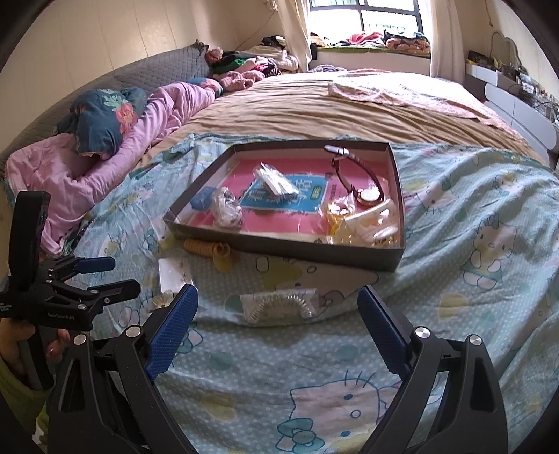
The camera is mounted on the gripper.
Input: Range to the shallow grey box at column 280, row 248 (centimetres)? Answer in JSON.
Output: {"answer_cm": 21.5}
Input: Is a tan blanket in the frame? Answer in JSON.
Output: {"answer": true}
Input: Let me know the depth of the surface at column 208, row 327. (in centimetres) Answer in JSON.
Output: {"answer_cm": 18.8}
